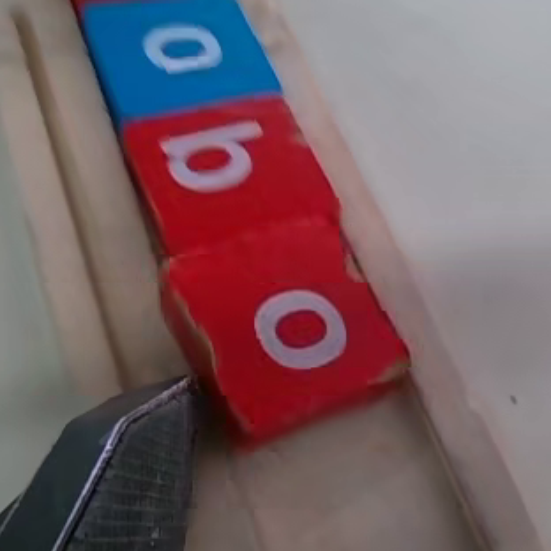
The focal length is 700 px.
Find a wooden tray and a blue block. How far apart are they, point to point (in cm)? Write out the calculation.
Wooden tray: pixel (361, 544), depth ≈ 10.3 cm
Blue block: pixel (200, 41), depth ≈ 13.2 cm
Gap across the image ≈ 9.4 cm
Depth gap = 13.2 - 10.3 = 2.9 cm
Total distance = √(gap across the image² + depth gap²) = √(9.4² + 2.9²) = 9.8 cm
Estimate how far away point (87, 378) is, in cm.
10.2
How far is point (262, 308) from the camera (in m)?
0.106
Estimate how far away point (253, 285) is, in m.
0.108
